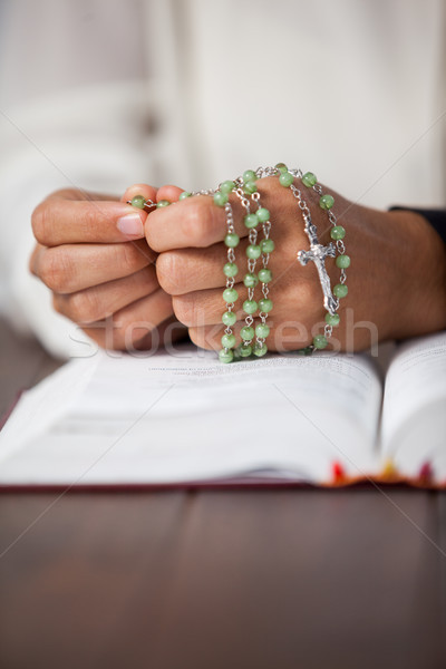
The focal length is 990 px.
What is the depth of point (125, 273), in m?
0.424
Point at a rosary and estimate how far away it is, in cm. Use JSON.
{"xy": [263, 252], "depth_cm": 41.0}
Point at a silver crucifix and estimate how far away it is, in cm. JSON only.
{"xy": [319, 263], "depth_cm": 41.1}
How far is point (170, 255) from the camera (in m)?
0.400
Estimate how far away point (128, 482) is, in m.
0.347
